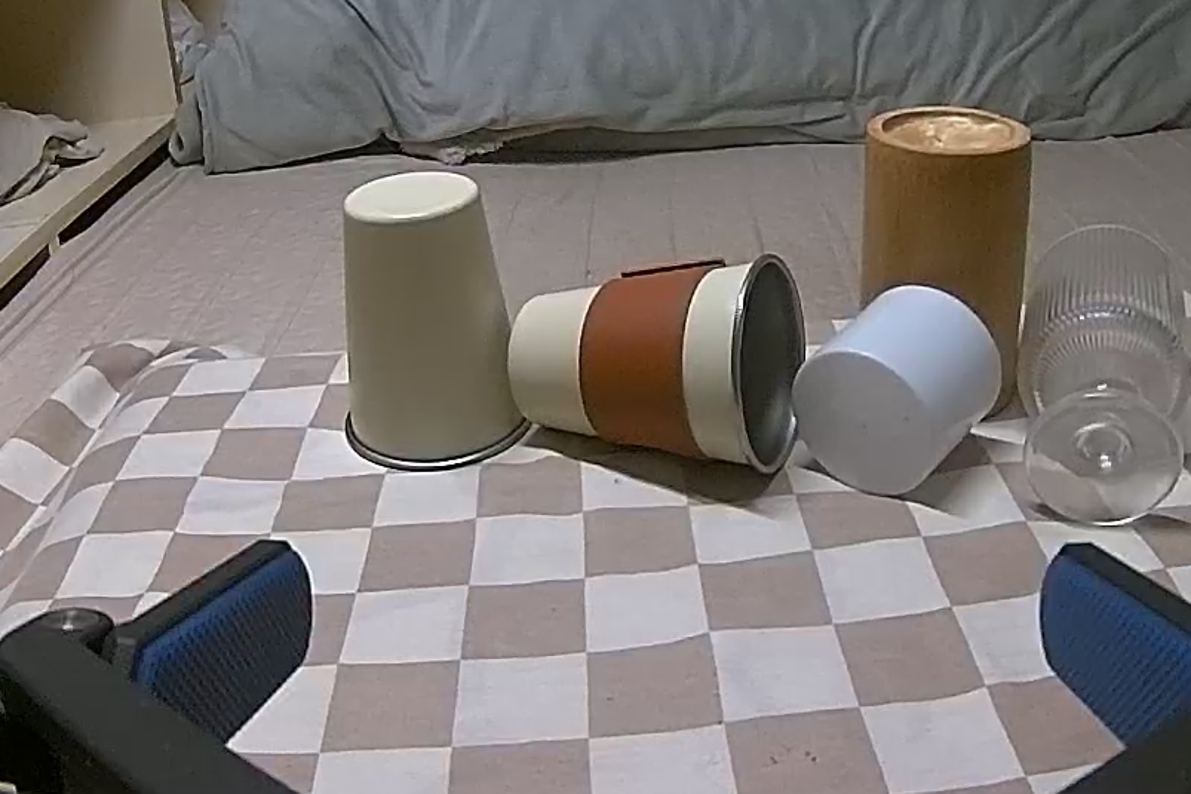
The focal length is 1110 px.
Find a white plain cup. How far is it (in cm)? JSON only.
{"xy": [895, 389], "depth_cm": 38.7}
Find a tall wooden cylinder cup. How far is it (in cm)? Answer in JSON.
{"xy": [947, 233], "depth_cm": 42.3}
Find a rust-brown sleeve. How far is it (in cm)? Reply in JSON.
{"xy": [662, 361], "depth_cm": 40.5}
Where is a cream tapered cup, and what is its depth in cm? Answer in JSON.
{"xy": [424, 318], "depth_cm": 42.8}
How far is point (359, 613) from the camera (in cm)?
35.6
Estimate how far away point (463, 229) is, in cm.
42.6
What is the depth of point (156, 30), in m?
1.060
